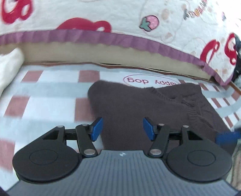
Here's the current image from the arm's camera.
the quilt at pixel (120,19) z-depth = 12.8 inches
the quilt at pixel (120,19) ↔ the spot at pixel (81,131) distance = 14.8 inches
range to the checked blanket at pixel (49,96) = 9.4 inches
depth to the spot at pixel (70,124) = 8.2 inches
